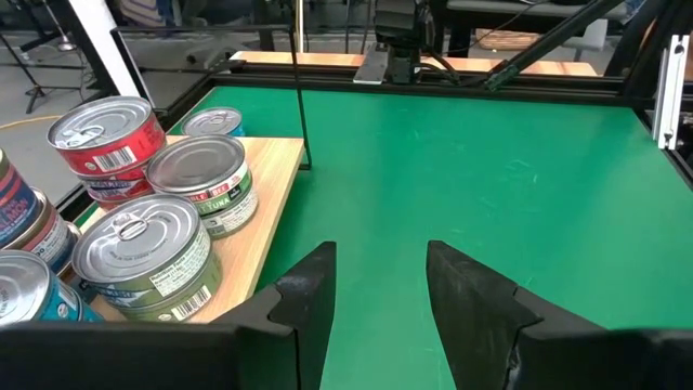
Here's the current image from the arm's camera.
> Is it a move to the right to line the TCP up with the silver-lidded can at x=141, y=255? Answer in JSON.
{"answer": false}
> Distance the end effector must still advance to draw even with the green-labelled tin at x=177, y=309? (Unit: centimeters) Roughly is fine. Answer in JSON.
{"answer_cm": 11}
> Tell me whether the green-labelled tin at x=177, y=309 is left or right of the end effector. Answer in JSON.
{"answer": "left"}
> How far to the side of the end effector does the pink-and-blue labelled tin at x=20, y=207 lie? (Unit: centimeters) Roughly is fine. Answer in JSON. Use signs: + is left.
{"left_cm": 23}
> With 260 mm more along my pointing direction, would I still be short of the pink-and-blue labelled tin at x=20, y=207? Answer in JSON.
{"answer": false}
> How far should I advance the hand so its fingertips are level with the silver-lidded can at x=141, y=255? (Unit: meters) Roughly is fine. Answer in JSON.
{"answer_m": 0.11}
